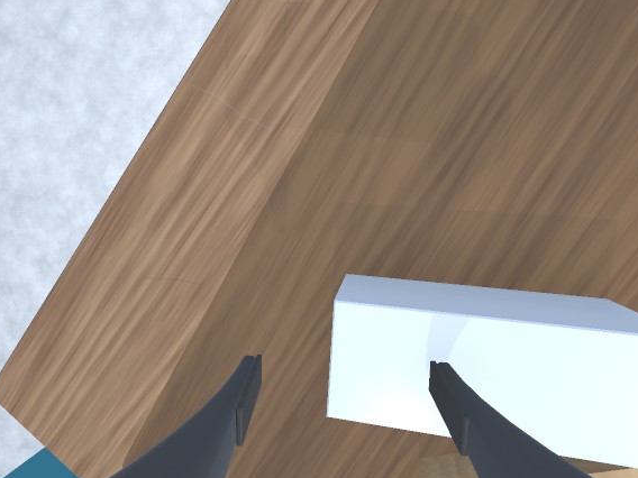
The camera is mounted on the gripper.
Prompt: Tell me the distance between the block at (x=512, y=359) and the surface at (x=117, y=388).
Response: 24.6 centimeters

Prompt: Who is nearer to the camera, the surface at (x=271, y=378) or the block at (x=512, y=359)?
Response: The block at (x=512, y=359)

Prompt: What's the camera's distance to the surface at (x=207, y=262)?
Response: 23.6 centimeters

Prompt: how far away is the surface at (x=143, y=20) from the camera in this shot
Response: 90.0 centimeters

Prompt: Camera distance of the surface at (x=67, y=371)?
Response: 26.3 centimeters

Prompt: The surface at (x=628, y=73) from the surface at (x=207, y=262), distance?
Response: 25.0 centimeters

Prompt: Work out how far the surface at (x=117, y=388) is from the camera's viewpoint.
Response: 25.7 centimeters

